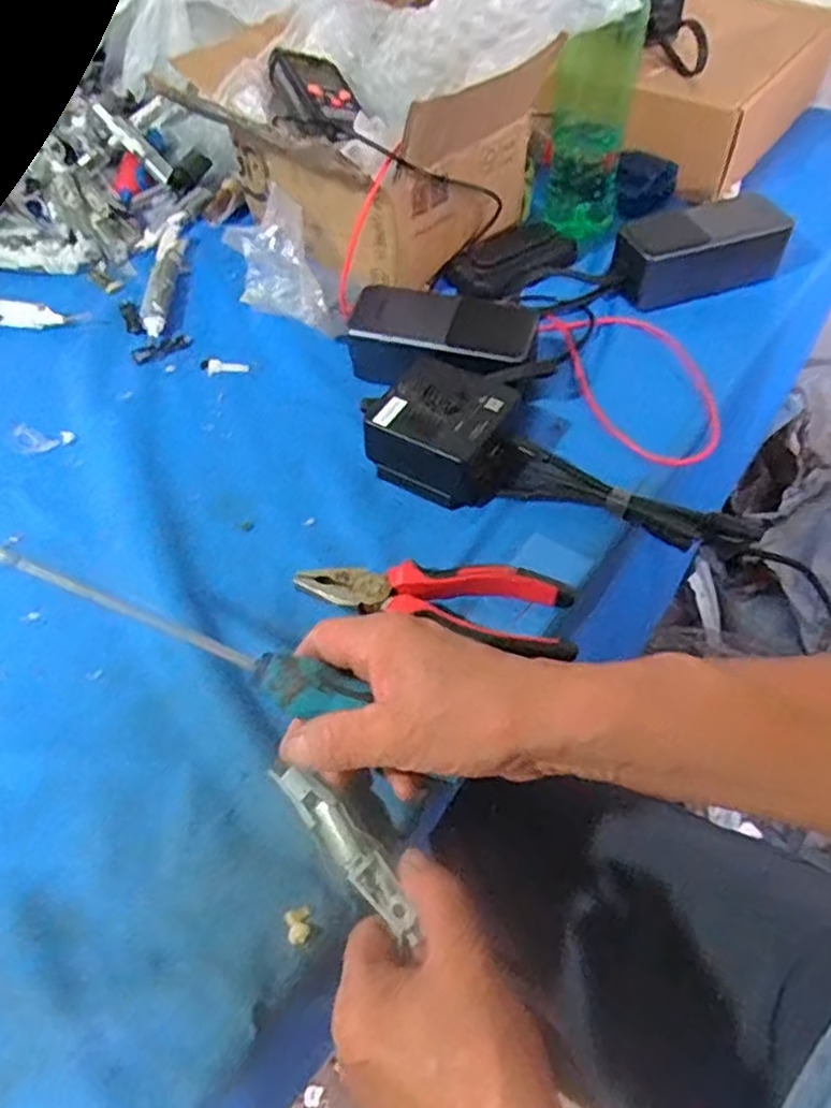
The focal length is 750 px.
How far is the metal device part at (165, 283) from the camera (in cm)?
63.2
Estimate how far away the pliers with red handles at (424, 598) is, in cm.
42.8
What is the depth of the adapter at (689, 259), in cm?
58.8
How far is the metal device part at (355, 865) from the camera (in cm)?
34.0
